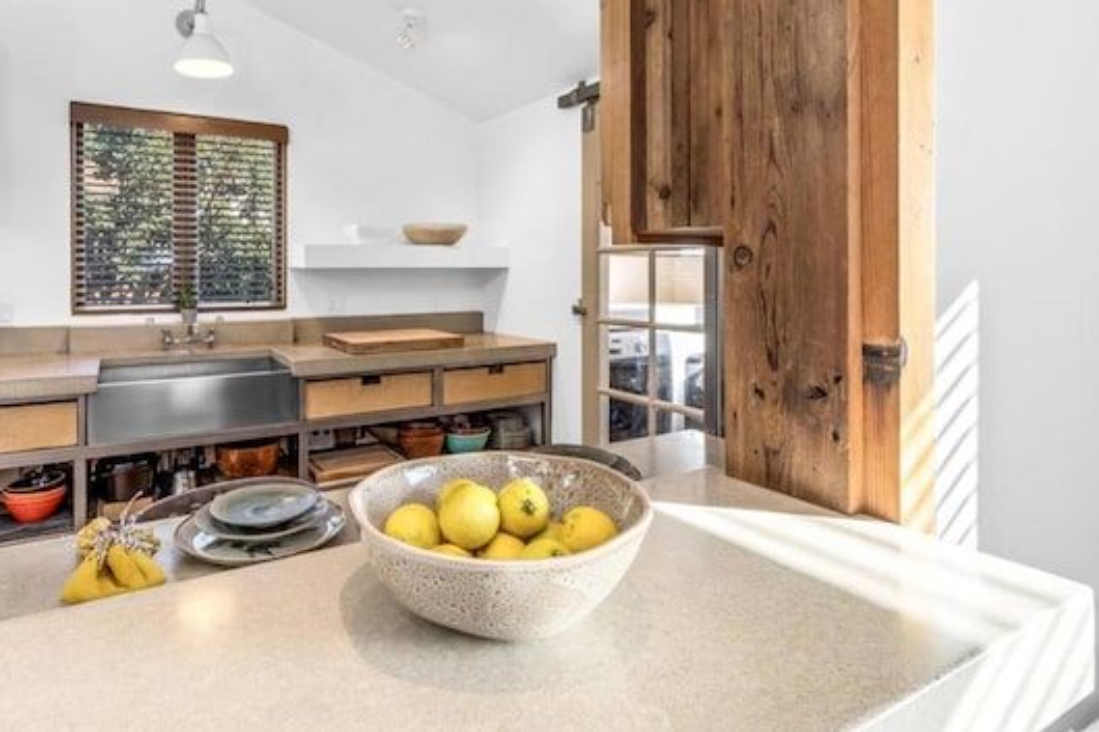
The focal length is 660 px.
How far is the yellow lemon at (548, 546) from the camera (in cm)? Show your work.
Edges: (521, 555), (568, 551)
Real size ~ 4.5 cm
Size in the image = sqrt((568 - 521)**2 + (555 - 551)**2) = 47 px
Distance = focal length * real size / size in the image = 660 * 4.5 / 47 = 63.2 cm
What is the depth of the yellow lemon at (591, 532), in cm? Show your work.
Edges: (557, 531), (618, 531)
Real size ~ 6.1 cm
Size in the image = 618 - 557 = 61 px
Distance = focal length * real size / size in the image = 660 * 6.1 / 61 = 66.0 cm
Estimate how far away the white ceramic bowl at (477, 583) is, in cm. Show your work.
Edges: (351, 516), (654, 516)
Real size ~ 26.3 cm
Size in the image = 654 - 351 = 303 px
Distance = focal length * real size / size in the image = 660 * 26.3 / 303 = 57.3 cm
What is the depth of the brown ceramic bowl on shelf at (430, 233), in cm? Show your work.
Edges: (402, 232), (466, 232)
Real size ~ 34.6 cm
Size in the image = 466 - 402 = 64 px
Distance = focal length * real size / size in the image = 660 * 34.6 / 64 = 356.8 cm
